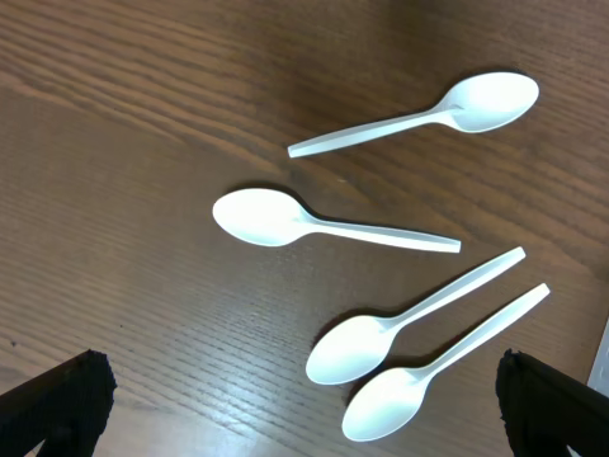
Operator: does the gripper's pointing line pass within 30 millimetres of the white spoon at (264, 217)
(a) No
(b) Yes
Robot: (a) No
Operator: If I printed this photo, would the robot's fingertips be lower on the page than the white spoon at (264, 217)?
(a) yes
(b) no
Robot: (a) yes
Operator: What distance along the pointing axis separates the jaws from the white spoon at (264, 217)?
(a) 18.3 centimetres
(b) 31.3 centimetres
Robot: (a) 18.3 centimetres
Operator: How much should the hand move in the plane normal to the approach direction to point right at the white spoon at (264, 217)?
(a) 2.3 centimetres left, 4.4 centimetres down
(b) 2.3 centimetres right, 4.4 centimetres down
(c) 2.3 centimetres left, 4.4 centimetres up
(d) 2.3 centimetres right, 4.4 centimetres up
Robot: (a) 2.3 centimetres left, 4.4 centimetres down
